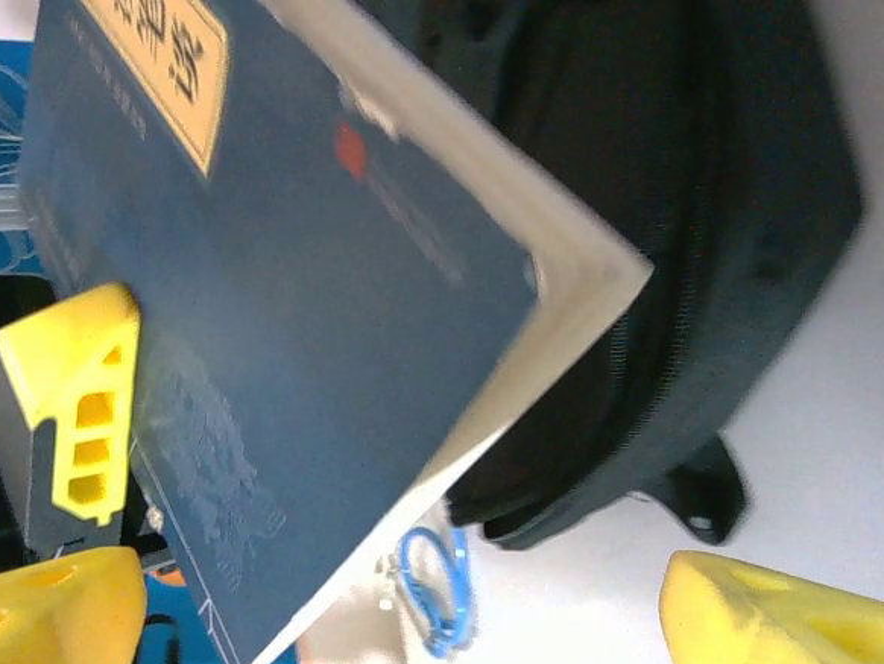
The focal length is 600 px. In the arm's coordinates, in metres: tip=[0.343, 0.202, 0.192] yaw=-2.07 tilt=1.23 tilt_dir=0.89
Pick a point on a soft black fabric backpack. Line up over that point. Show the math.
Soft black fabric backpack: at (682, 114)
Where the gripper would land: right of the image
Gap right in the image: about -0.085 m
Gap up in the image: about 0.081 m
Image right, in the arm's axes = (cos(yaw), sin(yaw)) = (cos(-2.07), sin(-2.07)) = (-0.479, -0.878)
Image up, in the arm's axes = (-sin(yaw), cos(yaw)) = (0.878, -0.479)
Move = gap right * image right + gap up * image up = -0.085 * (-0.479, -0.878) + 0.081 * (0.878, -0.479) = (0.112, 0.036) m
Target = tip + move = (0.343, 0.202) + (0.112, 0.036) = (0.455, 0.238) m
Length of the move = sqrt(0.112^2 + 0.036^2) = 0.118 m
Lined up already (within 0.02 m)? 0.118 >= 0.02, so no
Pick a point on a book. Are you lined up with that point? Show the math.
Book: at (362, 281)
Where the gripper would land: right of the image
Gap right in the image: about -0.008 m
Gap up in the image: about 0.046 m
Image right, in the arm's axes = (cos(yaw), sin(yaw)) = (cos(-2.07), sin(-2.07)) = (-0.479, -0.878)
Image up, in the arm's axes = (-sin(yaw), cos(yaw)) = (0.878, -0.479)
Move = gap right * image right + gap up * image up = -0.008 * (-0.479, -0.878) + 0.046 * (0.878, -0.479) = (0.044, -0.015) m
Target = tip + move = (0.343, 0.202) + (0.044, -0.015) = (0.387, 0.187) m
Length of the move = sqrt(0.044^2 + (-0.015)^2) = 0.046 m
Lined up (within 0.02 m)? 0.046 >= 0.02, so no
